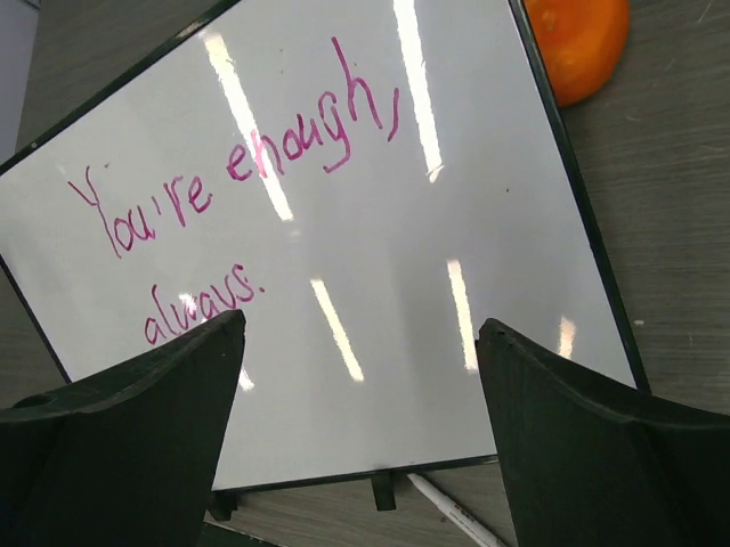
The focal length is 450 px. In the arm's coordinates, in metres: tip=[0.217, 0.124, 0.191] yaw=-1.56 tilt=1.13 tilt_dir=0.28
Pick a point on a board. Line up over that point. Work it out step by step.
Board: at (350, 173)
Where the gripper would land: (460, 340)
Gap right in the image ≈ -0.041 m
Gap up in the image ≈ 0.085 m
Image right, in the arm's axes = (cos(yaw), sin(yaw)) = (cos(-1.56), sin(-1.56)) = (0.011, -1.000)
Image up, in the arm's axes = (-sin(yaw), cos(yaw)) = (1.000, 0.011)
Move = gap right · image right + gap up · image up = -0.041 · (0.011, -1.000) + 0.085 · (1.000, 0.011) = (0.085, 0.042) m
Target = tip + move = (0.217, 0.124) + (0.085, 0.042) = (0.302, 0.166) m
Distance to move = √(0.085² + 0.042²) = 0.095 m
Lined up to begin with (within 0.02 m)? 0.095 ≥ 0.02, so no
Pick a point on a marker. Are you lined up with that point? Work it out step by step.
Marker: at (447, 506)
Where the gripper would land: (460, 340)
Gap right in the image ≈ -0.031 m
Gap up in the image ≈ -0.108 m
Image right, in the arm's axes = (cos(yaw), sin(yaw)) = (cos(-1.56), sin(-1.56)) = (0.011, -1.000)
Image up, in the arm's axes = (-sin(yaw), cos(yaw)) = (1.000, 0.011)
Move = gap right · image right + gap up · image up = -0.031 · (0.011, -1.000) + (-0.108) · (1.000, 0.011) = (-0.108, 0.030) m
Target = tip + move = (0.217, 0.124) + (-0.108, 0.030) = (0.109, 0.154) m
Distance to move = √((-0.108)² + 0.030²) = 0.112 m
Lined up (within 0.02 m)? 0.112 ≥ 0.02, so no
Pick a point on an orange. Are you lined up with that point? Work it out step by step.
Orange: at (582, 34)
Where the gripper would land: (460, 340)
Gap right in the image ≈ 0.074 m
Gap up in the image ≈ 0.174 m
Image right, in the arm's axes = (cos(yaw), sin(yaw)) = (cos(-1.56), sin(-1.56)) = (0.011, -1.000)
Image up, in the arm's axes = (-sin(yaw), cos(yaw)) = (1.000, 0.011)
Move = gap right · image right + gap up · image up = 0.074 · (0.011, -1.000) + 0.174 · (1.000, 0.011) = (0.175, -0.072) m
Target = tip + move = (0.217, 0.124) + (0.175, -0.072) = (0.392, 0.052) m
Distance to move = √(0.175² + (-0.072)²) = 0.189 m
Lined up (within 0.02 m)? 0.189 ≥ 0.02, so no
